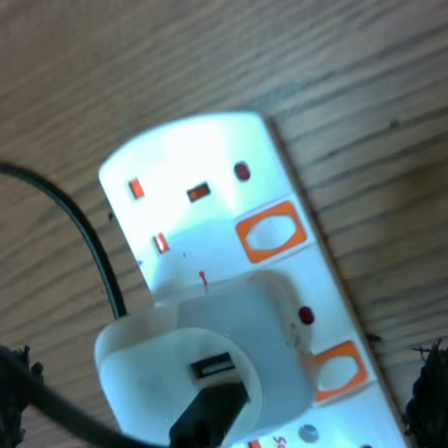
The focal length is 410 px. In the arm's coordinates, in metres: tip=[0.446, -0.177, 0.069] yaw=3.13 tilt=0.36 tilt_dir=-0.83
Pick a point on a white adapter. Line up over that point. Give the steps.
White adapter: pixel (207, 366)
Where the gripper would land: (241, 340)
Gap right in the image: about -0.011 m
Gap up in the image: about -0.010 m
Image right, in the arm's axes = (cos(yaw), sin(yaw)) = (cos(3.13), sin(3.13)) = (-1.000, 0.012)
Image up, in the arm's axes = (-sin(yaw), cos(yaw)) = (-0.012, -1.000)
Move = gap right * image right + gap up * image up = -0.011 * (-1.000, 0.012) + (-0.010) * (-0.012, -1.000) = (0.011, 0.010) m
Target = tip + move = (0.446, -0.177) + (0.011, 0.010) = (0.457, -0.167) m
Length of the move = sqrt(0.011^2 + 0.010^2) = 0.015 m
Lined up before the move (within 0.02 m)? 0.015 < 0.02, so yes
